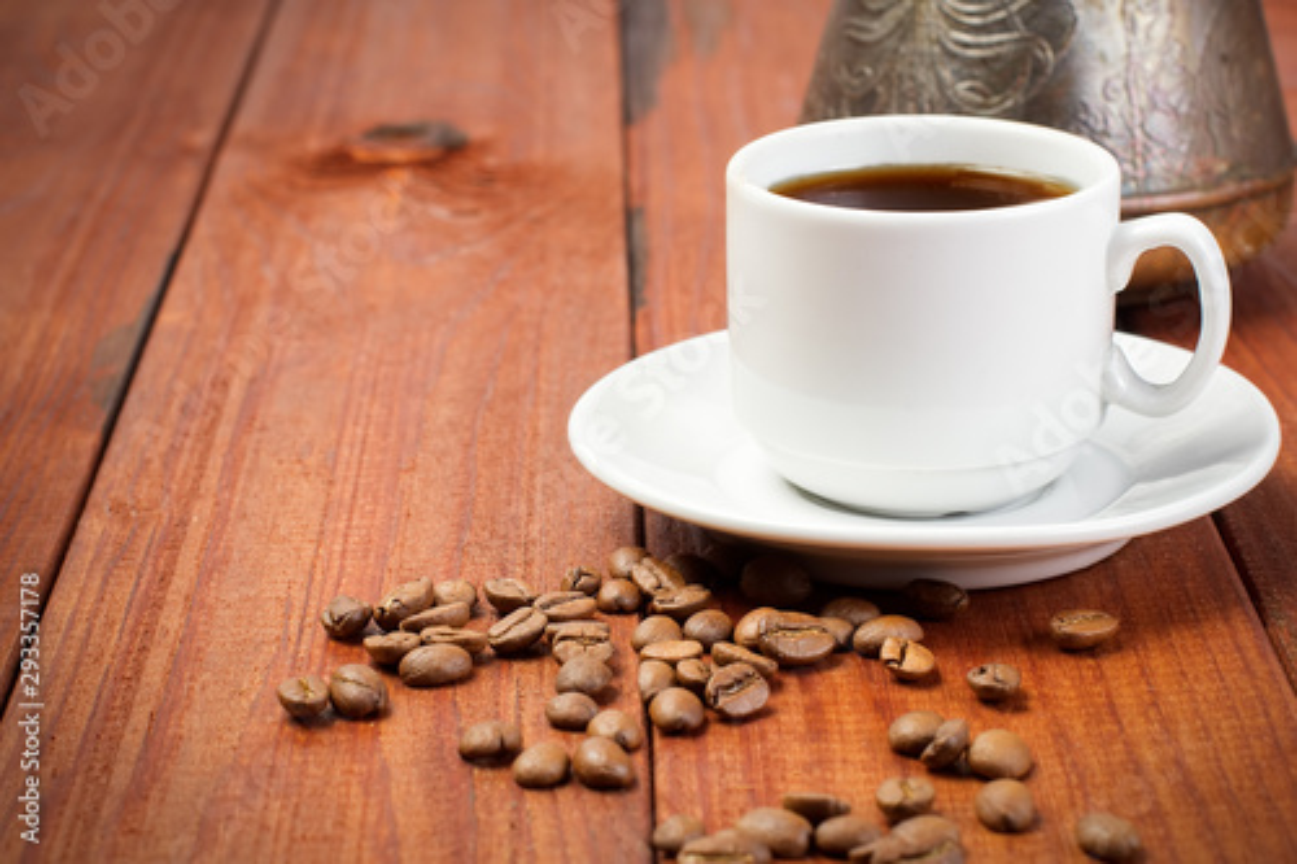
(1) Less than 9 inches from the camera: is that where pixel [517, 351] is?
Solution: no
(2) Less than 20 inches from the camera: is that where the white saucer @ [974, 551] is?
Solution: yes
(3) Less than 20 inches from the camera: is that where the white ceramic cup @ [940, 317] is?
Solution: yes
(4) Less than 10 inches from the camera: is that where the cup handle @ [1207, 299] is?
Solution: no
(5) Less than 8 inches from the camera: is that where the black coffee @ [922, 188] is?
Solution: no
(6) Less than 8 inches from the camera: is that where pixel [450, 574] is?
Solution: no
